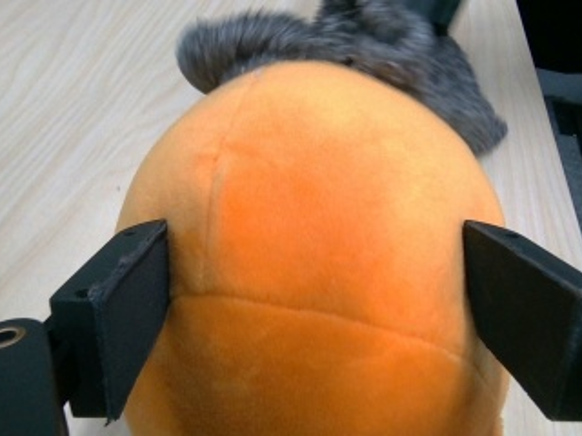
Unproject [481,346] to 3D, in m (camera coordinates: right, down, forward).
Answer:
(0.041, 0.028, 0.087)

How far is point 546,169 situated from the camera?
0.231 m

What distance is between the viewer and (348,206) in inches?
3.17

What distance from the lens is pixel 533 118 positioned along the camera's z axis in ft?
0.850

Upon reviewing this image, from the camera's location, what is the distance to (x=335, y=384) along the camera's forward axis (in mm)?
76

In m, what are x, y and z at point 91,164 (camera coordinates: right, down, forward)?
(-0.114, -0.031, 0.221)

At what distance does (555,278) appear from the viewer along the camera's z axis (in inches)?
2.66

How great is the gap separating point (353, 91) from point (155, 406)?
84 mm

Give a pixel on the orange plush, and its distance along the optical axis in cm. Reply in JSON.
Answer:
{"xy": [311, 226], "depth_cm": 8.0}

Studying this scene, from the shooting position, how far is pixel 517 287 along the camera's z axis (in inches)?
2.97

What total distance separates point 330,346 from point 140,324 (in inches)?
1.42

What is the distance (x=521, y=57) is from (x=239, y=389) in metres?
0.330

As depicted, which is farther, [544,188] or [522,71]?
[522,71]

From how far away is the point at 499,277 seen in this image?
3.14 inches

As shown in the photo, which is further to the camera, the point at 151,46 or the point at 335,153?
the point at 151,46

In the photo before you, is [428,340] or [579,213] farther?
[579,213]

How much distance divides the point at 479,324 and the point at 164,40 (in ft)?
0.992

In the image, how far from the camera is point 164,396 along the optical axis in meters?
0.085
